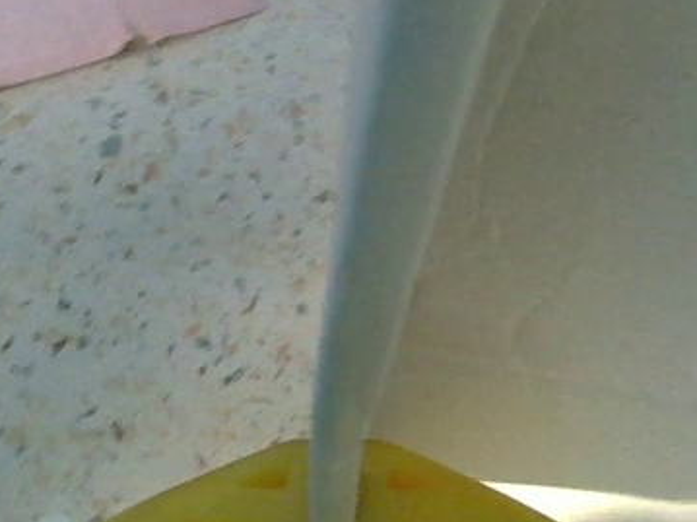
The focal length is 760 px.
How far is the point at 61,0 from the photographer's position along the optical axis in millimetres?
146

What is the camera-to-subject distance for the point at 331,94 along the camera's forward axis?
0.510 ft

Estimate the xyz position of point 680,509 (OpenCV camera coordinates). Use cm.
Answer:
(5.9, 4.4, 13.9)

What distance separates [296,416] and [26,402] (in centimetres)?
4.8

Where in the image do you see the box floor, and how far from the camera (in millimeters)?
[694,231], 91 millimeters

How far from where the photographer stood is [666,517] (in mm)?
139

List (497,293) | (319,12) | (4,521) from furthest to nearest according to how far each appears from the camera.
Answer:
1. (319,12)
2. (4,521)
3. (497,293)

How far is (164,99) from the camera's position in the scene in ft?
0.493

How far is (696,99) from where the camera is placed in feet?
0.254

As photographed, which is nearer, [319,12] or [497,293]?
[497,293]

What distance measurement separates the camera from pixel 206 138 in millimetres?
149

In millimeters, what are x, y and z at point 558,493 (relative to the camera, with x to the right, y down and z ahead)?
(37, 41, 137)

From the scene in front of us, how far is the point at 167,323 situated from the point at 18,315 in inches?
1.06

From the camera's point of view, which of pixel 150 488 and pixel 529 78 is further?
pixel 150 488

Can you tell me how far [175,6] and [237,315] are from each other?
6.5 centimetres

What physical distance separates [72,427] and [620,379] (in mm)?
91

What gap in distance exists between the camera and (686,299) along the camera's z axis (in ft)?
0.330

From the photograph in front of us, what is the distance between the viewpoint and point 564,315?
0.336 feet
